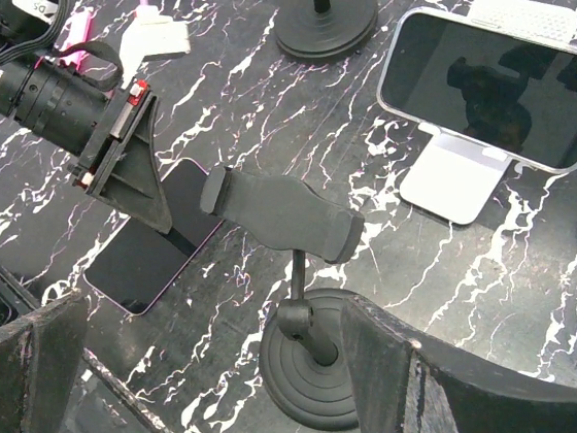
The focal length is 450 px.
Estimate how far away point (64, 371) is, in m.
0.13
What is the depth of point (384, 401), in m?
0.11
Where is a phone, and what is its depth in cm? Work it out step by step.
Pixel: (527, 95)
Edges: (490, 145), (518, 37)
Apparent size = √((518 - 490)² + (145 - 37)²) = 112 px
Actual size ≈ 7.1 cm
Distance = focal length × actual size / apparent size = 450 × 7.1 / 112 = 28.5 cm
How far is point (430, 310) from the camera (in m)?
0.35
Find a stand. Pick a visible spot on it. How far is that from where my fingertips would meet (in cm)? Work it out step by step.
Where the fingertips would meet: at (211, 305), depth ≈ 14.9 cm
Stand: at (323, 26), depth ≈ 46.8 cm
Forward = object depth - fingertip depth = 46.8 - 14.9 = 31.9 cm
Right of the fingertips ≈ 10.1 cm
Down from the fingertips ≈ -25.6 cm
Distance = √(forward² + right² + down²) = √(31.9² + 10.1² + (-25.6)²) = 42.1 cm
